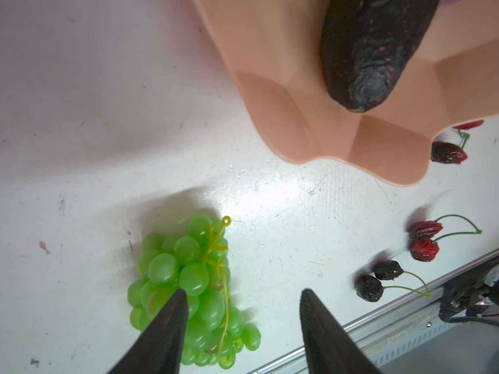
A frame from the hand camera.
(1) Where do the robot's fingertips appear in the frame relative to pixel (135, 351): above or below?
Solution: above
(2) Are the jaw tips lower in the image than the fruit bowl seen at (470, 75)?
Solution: yes
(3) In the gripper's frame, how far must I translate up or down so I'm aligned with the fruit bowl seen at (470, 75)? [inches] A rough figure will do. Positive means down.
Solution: -3
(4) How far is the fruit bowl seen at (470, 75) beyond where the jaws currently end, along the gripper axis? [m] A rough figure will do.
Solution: 0.10
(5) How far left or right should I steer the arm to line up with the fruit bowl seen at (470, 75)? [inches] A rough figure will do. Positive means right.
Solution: 6
